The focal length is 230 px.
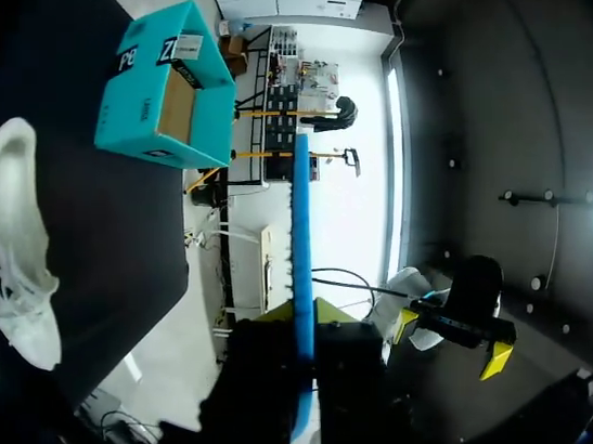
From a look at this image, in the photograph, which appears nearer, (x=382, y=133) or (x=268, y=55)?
(x=268, y=55)

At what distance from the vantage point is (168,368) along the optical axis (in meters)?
1.436

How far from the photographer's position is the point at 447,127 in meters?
2.777

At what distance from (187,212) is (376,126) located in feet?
9.412

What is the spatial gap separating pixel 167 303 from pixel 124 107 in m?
0.504

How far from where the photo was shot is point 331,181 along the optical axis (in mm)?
3125

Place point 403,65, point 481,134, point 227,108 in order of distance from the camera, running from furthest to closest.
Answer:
point 403,65
point 481,134
point 227,108

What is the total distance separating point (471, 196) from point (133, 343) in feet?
11.654

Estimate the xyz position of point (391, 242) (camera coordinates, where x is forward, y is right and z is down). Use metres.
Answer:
(3.144, 1.397, 0.299)

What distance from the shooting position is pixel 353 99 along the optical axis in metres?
3.042

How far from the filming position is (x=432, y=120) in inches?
109.93

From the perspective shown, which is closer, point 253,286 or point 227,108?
point 227,108

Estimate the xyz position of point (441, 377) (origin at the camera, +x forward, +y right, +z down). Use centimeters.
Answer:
(256.4, 239.0, 263.2)

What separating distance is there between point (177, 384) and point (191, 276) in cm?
117.3

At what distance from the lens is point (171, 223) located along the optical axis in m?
0.590

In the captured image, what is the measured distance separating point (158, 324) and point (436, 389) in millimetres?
4270

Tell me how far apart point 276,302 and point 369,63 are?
4147mm

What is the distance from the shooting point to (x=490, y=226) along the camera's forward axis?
212.3cm

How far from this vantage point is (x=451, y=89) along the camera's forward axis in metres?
2.444

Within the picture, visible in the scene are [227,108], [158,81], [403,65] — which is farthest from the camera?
[403,65]

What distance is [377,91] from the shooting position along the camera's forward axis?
306.3 cm

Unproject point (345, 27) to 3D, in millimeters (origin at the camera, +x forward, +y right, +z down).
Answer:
(2304, 663, -2757)

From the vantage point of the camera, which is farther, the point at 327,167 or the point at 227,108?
the point at 327,167
